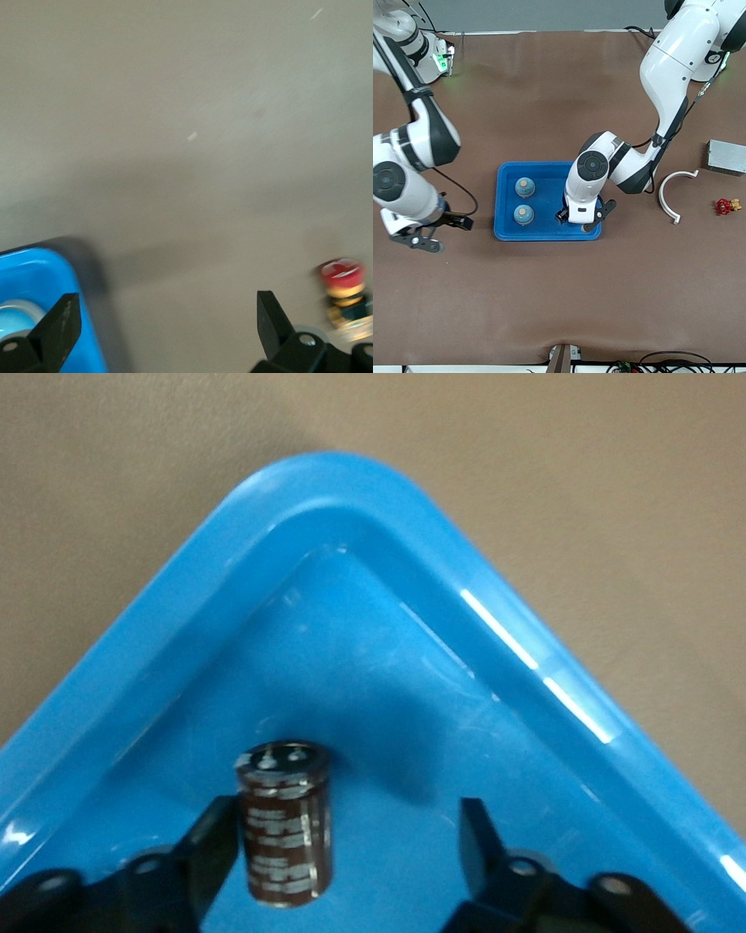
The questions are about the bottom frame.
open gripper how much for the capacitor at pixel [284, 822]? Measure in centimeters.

2.7 centimeters

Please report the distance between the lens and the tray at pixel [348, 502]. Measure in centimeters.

11.5 centimeters

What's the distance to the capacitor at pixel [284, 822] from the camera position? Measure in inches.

5.1 inches

